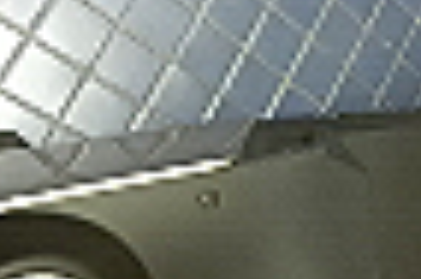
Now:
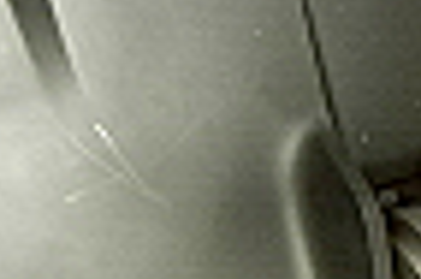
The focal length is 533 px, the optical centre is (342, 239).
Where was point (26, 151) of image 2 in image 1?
out of view
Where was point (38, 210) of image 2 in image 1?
out of view
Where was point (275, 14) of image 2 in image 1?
out of view
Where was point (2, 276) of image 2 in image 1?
out of view
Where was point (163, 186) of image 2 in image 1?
out of view
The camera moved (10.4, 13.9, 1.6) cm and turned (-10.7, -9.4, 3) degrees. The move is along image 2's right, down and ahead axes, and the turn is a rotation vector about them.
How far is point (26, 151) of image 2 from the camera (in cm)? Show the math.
Same point in image 1: out of view, so can't triangulate
Estimated depth ≈ 25.5 cm
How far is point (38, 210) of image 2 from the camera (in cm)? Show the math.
Same point in image 1: out of view, so can't triangulate
Estimated depth ≈ 26.1 cm
